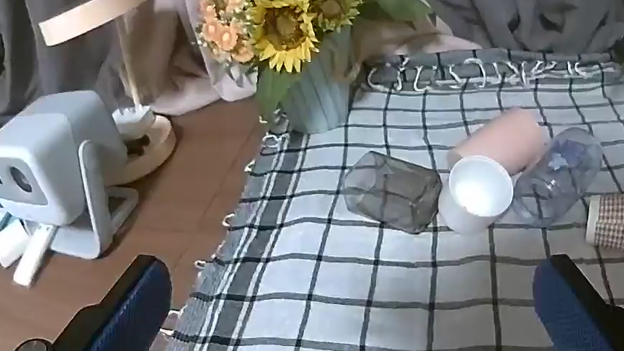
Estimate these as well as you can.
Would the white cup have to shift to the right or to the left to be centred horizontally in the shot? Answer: Left.
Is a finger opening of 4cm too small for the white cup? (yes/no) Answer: Yes.
